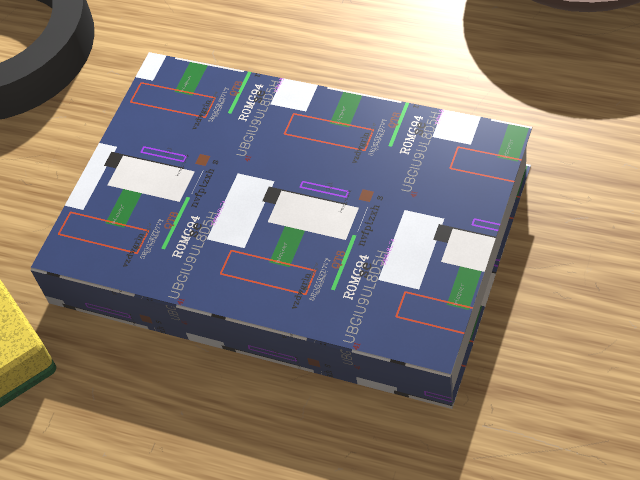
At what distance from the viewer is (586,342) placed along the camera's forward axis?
564 mm

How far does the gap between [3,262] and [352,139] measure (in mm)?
183

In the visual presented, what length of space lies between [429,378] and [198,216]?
135 mm

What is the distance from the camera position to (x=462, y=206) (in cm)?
57.5

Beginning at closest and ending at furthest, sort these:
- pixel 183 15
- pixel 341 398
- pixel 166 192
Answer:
pixel 341 398 → pixel 166 192 → pixel 183 15

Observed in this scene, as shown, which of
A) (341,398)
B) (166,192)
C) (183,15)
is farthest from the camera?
(183,15)

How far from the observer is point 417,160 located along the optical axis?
1.946 ft

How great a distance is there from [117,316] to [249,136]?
0.107 meters

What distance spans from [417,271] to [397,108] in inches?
3.71

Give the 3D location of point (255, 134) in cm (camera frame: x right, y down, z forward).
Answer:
(-3.1, -5.1, 61.3)

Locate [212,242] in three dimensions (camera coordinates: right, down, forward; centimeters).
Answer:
(-4.9, 0.1, 58.0)

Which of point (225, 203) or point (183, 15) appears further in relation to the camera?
point (183, 15)

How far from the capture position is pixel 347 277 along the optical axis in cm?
56.1

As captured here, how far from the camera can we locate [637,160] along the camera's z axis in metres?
0.616

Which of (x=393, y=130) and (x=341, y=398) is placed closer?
(x=341, y=398)

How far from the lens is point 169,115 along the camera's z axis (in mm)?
626

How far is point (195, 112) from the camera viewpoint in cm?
62.5

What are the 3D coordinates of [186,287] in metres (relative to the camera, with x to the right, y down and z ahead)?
(-0.060, 0.021, 0.568)

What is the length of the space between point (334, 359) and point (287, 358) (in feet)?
0.085

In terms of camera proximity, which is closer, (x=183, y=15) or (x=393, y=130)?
(x=393, y=130)

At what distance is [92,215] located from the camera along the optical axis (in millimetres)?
597

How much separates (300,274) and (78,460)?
0.128 m

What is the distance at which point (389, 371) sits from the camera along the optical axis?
0.544 meters
